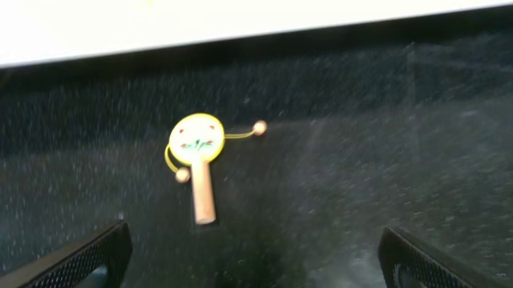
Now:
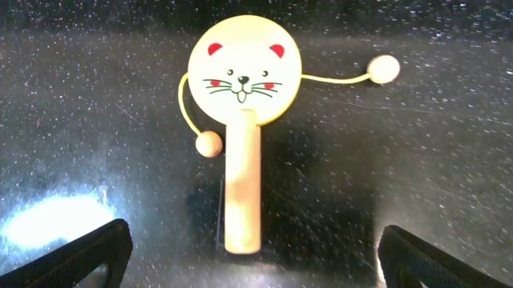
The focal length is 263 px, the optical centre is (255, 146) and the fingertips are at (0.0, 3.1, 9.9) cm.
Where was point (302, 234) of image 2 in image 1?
[239, 213]
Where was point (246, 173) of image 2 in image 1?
[203, 181]
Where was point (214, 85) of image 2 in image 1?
[183, 146]
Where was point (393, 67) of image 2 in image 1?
[262, 126]
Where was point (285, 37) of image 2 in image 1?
[214, 120]
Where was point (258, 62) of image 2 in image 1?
[203, 133]
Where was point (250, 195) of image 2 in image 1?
[206, 191]
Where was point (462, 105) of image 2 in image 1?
[297, 139]
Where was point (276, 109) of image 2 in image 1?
[214, 151]
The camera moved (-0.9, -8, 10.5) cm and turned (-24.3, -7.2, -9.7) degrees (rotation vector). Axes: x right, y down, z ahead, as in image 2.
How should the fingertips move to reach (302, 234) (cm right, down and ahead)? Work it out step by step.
Same point in image 1: (239, 213)
Lens distortion: small
Without the rotation = (239, 213) rotated by (24.3, 7.2, 9.7) degrees = (271, 99)
Shift in y = 99 − 234 = -135 px
Pixels from centre = 99 − 146 = -47 px
Depth = (focal length × move down − pixels from centre × move ahead) / shift = (263 × (-8) − (-47) × 10.5) / (-135) = (-2104 − (-493.5)) / (-135) = -1610.5 / (-135) = 11.9 cm
Right of the camera = (x − centre x) × depth / focal length = (302 − 255) × 11.9 / 263 = 2.1 cm
Down from the camera = (y − centre y) × depth / focal length = (234 − 146) × 11.9 / 263 = 4.0 cm
From the fingertips = (right, down, depth) − fingertips = (2.1, 4.0, 11.9) − (0.0, 3.1, 9.9) = (2.1, 0.9, 2.0) cm
Between the fingers? maybe
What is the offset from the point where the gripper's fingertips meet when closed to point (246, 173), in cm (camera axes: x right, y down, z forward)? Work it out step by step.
Same point in image 1: (203, 181)
Lens distortion: small
Without the rotation = (203, 181) rotated by (24.3, 7.2, 9.7) degrees = (240, 61)
Shift in y = 61 − 173 = -112 px
Pixels from centre = 61 − 146 = -85 px
Depth = (focal length × move down − pixels from centre × move ahead) / shift = (263 × (-8) − (-85) × 10.5) / (-112) = (-2104 − (-892.5)) / (-112) = -1211.5 / (-112) = 10.8 cm
Right of the camera = (x − centre x) × depth / focal length = (246 − 255) × 10.8 / 263 = -0.4 cm
Down from the camera = (y − centre y) × depth / focal length = (173 − 146) × 10.8 / 263 = 1.1 cm
From the fingertips = (right, down, depth) − fingertips = (-0.4, 1.1, 10.8) − (0.0, 3.1, 9.9) = (-0.4, -2.0, 0.9) cm
Between the fingers? no
